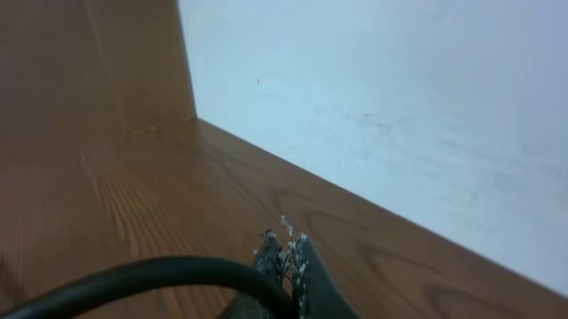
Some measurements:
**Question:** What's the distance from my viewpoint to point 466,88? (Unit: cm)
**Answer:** 33.8 centimeters

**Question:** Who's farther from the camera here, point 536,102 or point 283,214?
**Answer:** point 283,214

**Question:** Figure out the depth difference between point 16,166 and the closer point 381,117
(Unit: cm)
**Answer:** 23.8 centimeters

